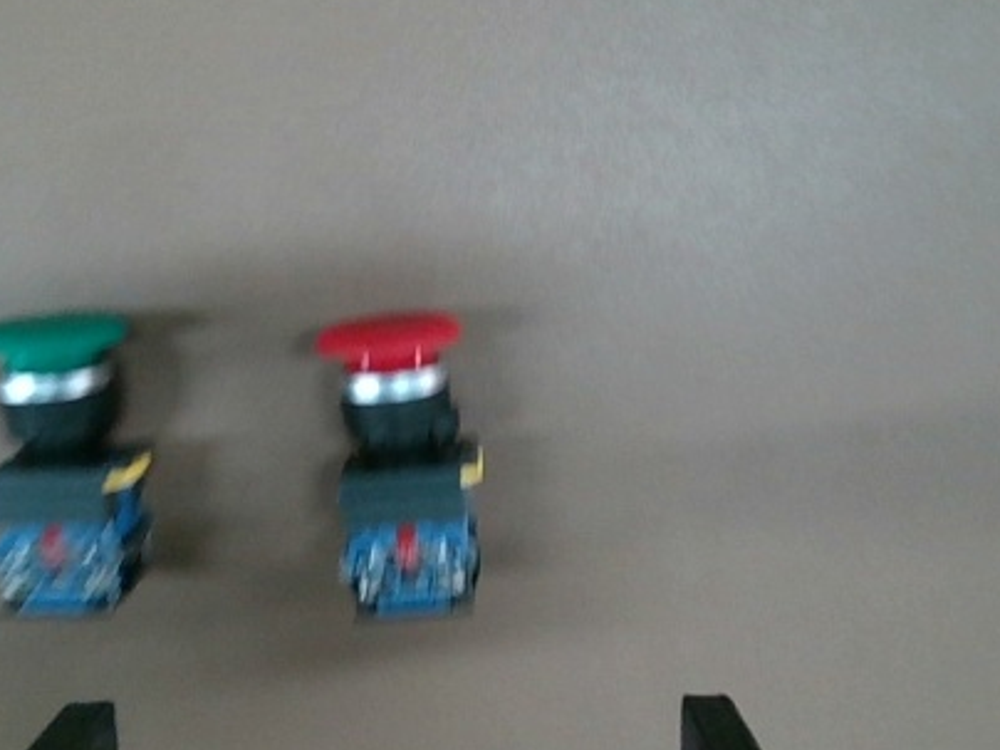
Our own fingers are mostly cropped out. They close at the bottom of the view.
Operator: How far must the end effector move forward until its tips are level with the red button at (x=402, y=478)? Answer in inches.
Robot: 4in
